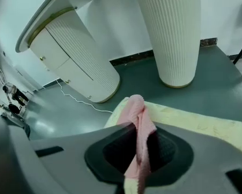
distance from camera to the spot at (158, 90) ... 24.8 inches
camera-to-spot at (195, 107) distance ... 17.1 inches
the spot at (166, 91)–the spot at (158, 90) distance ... 2.5 inches
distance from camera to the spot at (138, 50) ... 32.7 inches
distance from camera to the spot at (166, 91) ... 23.3 inches
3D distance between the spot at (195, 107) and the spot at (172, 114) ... 19.4 inches
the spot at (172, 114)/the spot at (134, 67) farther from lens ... the spot at (134, 67)
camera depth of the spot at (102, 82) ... 27.6 inches
